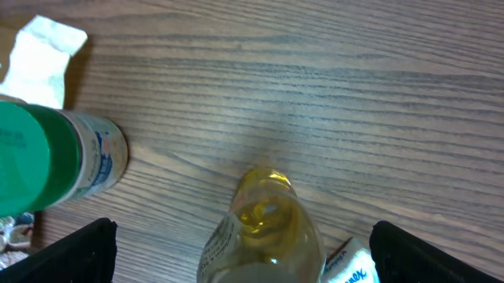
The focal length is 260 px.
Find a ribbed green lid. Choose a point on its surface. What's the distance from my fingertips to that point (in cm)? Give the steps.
Where the fingertips would meet: pixel (249, 234), depth ≈ 9.5 cm
Ribbed green lid: pixel (39, 142), depth ≈ 13.8 cm
Ahead = object depth − fingertip depth = 13.8 − 9.5 = 4.3 cm
Right of the fingertips ≈ -11.4 cm
Down from the fingertips ≈ -3.4 cm
Straight-line distance = √(ahead² + right² + down²) = √(4.3² + (-11.4)² + (-3.4)²) = 12.6 cm
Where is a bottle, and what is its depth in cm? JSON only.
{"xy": [64, 149], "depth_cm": 14.7}
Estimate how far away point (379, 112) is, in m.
0.21
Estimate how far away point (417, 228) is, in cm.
20.7
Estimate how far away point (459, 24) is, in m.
0.21
